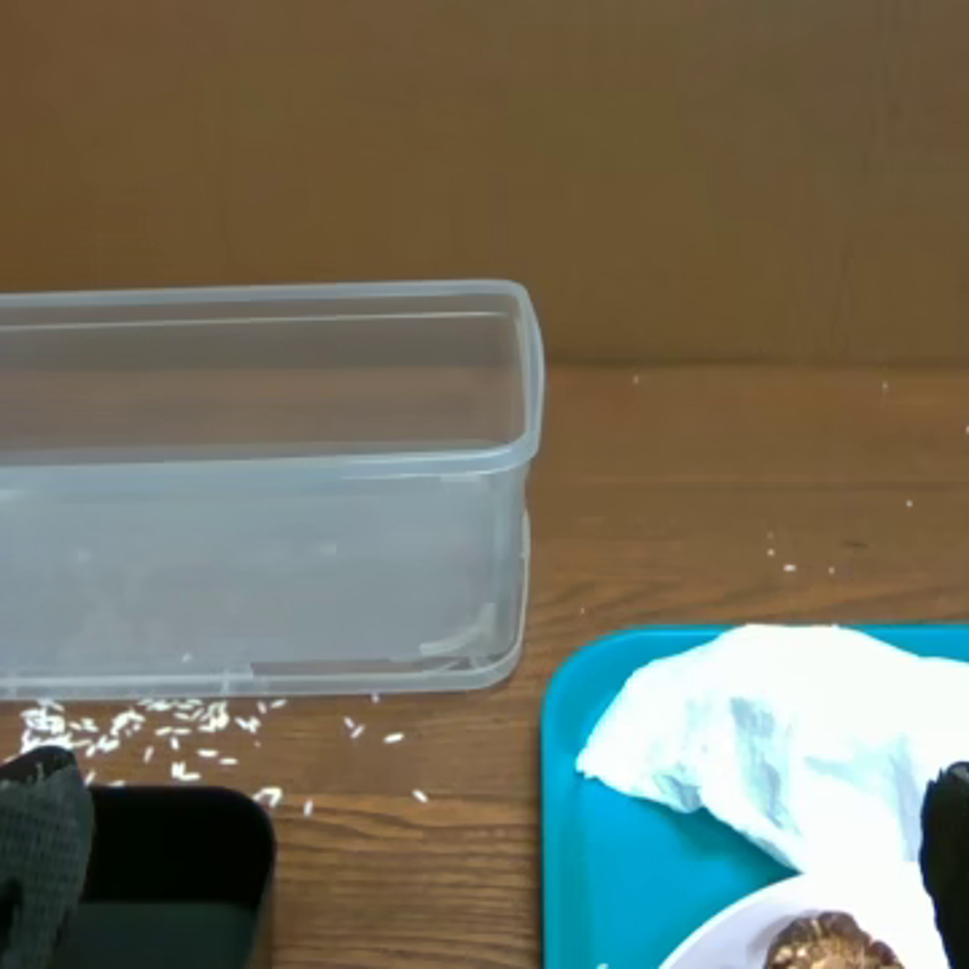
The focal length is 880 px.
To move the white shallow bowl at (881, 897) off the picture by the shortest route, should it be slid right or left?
Right.

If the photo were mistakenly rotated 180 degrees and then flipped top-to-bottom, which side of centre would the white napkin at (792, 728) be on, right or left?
Left.

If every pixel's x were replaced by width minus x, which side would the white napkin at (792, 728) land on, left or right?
Left.

